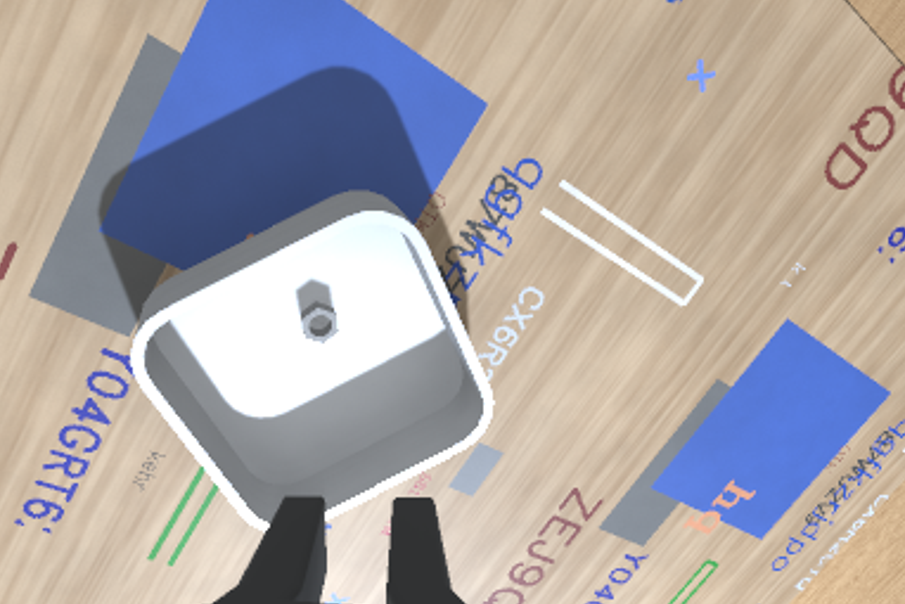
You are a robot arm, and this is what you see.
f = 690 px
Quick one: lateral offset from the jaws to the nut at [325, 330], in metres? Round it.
0.03 metres left
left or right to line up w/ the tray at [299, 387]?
left
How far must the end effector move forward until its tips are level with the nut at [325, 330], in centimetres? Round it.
approximately 20 centimetres
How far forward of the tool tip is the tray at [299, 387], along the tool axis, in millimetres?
approximately 208 millimetres
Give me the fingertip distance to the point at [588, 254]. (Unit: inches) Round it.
approximately 10 inches
